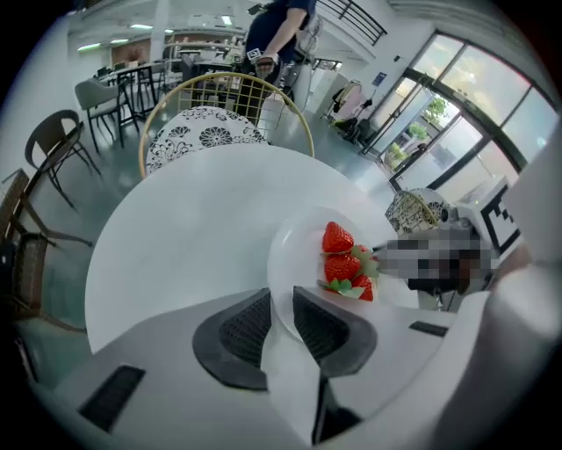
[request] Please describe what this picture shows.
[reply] A gripper is positioned over a round white table holding a white plate of red strawberries, in a bright room with several chairs, a standing person and large windows.
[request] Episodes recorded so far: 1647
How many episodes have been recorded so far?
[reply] 1647 episodes
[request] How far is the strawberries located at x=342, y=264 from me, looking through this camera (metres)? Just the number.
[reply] 0.14
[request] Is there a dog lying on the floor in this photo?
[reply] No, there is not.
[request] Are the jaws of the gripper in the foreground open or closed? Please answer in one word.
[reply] Open
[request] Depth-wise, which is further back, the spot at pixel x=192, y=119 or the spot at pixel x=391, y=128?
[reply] spot at pixel x=391, y=128
